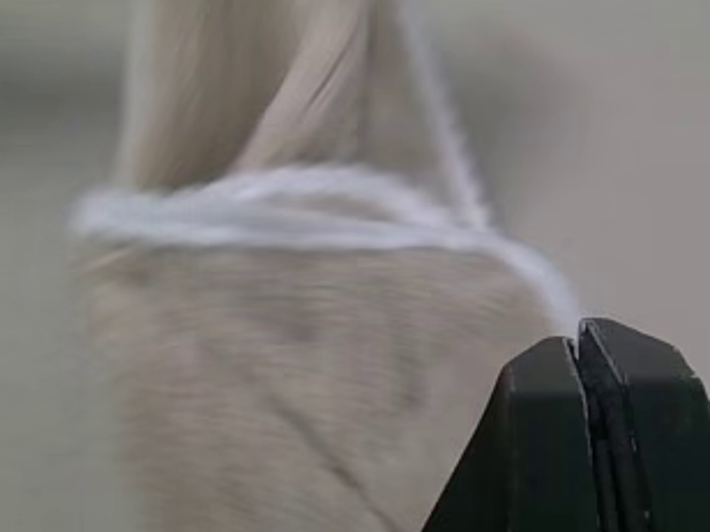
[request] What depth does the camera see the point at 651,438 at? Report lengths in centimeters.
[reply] It's roughly 6.7 cm from the lens.
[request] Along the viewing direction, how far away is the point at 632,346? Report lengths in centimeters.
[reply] 8.2 cm, roughly.
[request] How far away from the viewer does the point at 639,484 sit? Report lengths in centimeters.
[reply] 6.4 cm.
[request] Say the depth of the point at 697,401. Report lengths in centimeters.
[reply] The point at 697,401 sits about 7.0 cm away.
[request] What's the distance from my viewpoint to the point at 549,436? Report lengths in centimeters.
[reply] Its depth is about 6.9 cm.
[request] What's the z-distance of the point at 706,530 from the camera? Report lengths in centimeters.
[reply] Maybe 6.0 cm.
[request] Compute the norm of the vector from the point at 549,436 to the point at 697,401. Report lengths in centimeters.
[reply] Somewhere around 1.3 cm.
